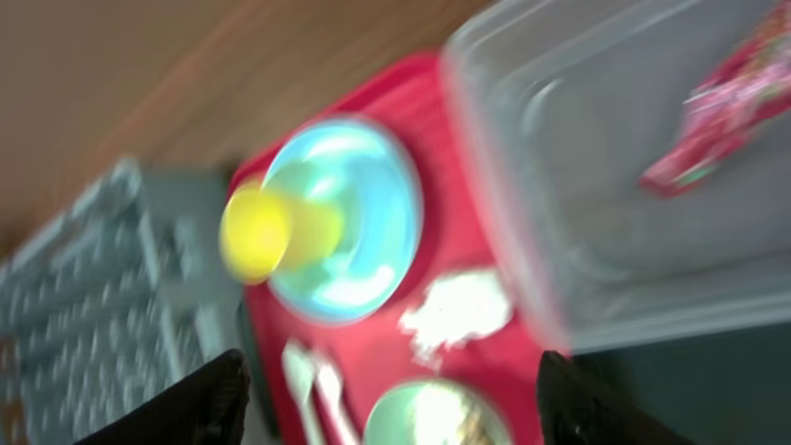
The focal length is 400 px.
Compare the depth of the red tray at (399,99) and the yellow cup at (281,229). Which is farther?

My answer is the red tray.

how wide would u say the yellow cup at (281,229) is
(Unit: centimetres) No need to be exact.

That'd be about 9 cm.

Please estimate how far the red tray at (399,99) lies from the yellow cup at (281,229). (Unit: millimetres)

That's roughly 156 mm.

